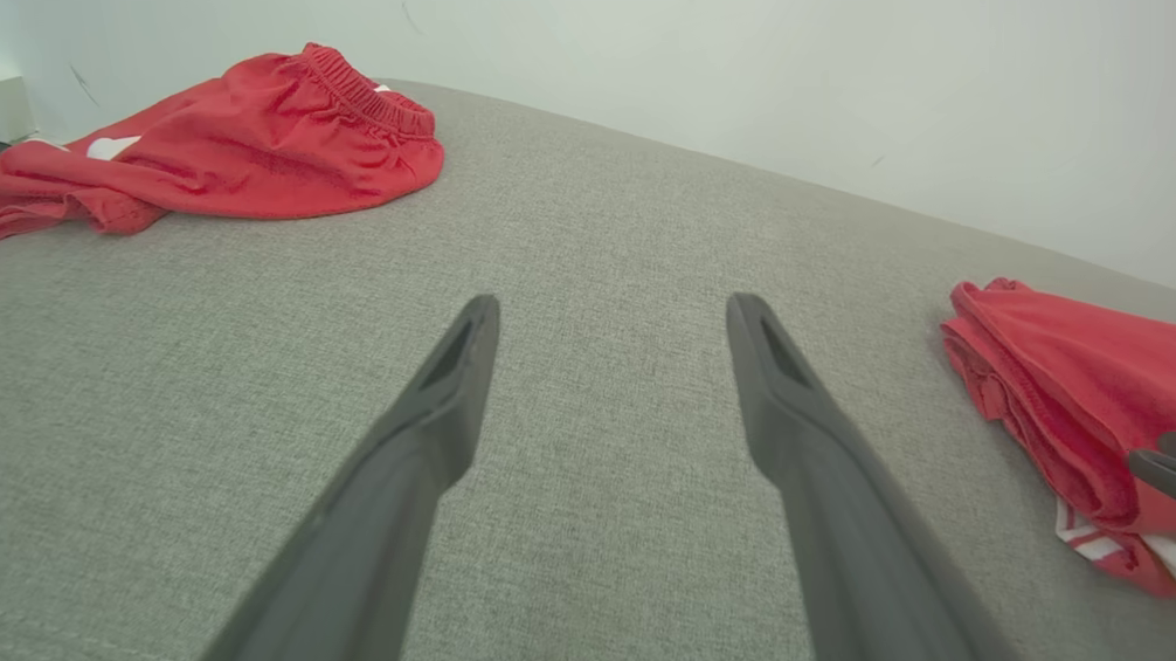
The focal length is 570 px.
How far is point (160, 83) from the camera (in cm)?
71.2
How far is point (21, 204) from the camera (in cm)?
26.5
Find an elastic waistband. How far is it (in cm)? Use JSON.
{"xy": [379, 107], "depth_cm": 32.4}
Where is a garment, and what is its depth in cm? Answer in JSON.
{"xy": [1091, 376], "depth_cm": 27.0}
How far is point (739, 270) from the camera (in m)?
0.330
